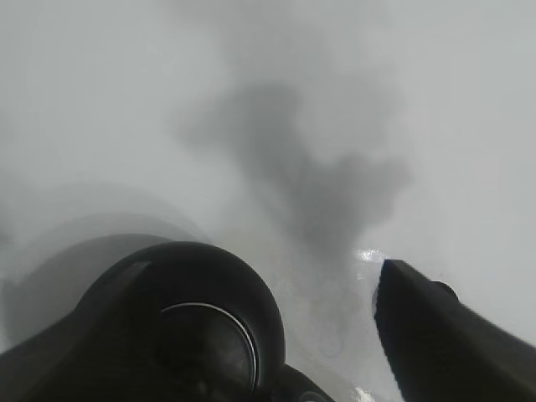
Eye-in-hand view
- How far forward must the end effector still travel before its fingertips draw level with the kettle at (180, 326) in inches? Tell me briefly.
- About 3.6 inches.
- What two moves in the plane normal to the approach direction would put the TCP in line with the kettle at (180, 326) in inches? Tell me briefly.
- Move 1.9 inches to the left and 3.5 inches down.
